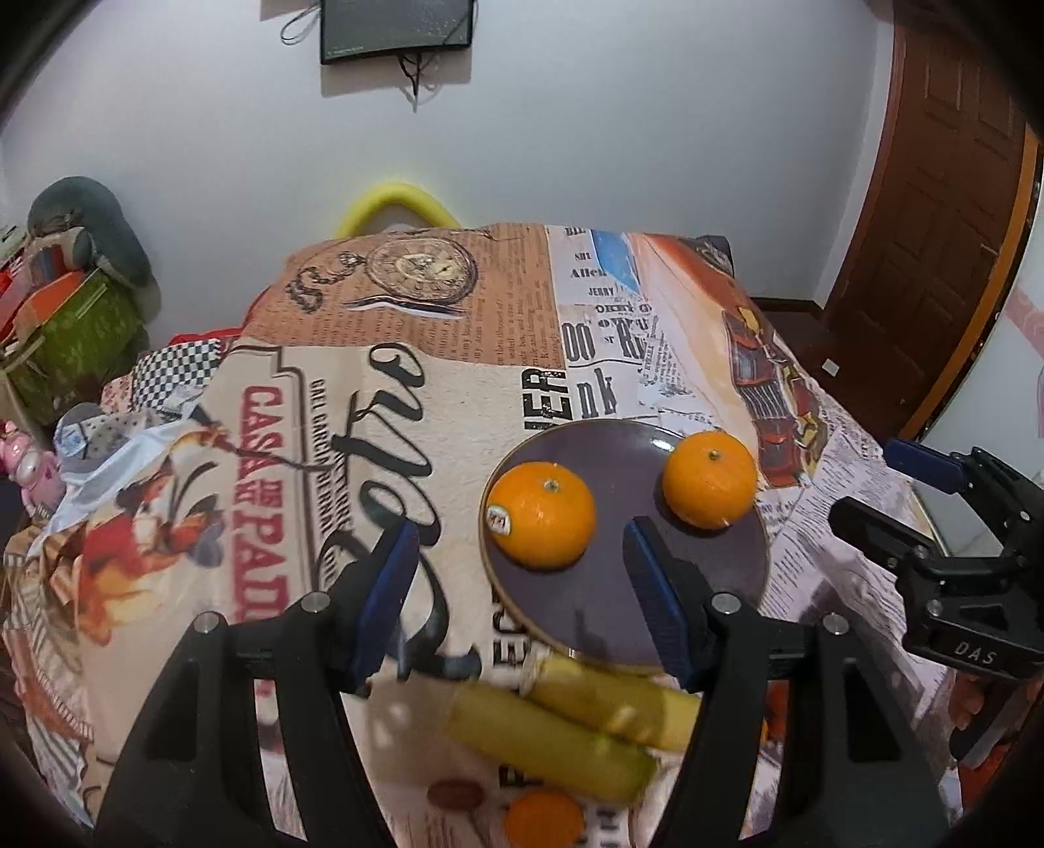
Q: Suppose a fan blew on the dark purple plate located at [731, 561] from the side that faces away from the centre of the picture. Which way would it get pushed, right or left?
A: Left.
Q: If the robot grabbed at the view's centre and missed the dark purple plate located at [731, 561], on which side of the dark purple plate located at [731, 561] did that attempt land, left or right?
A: Left.
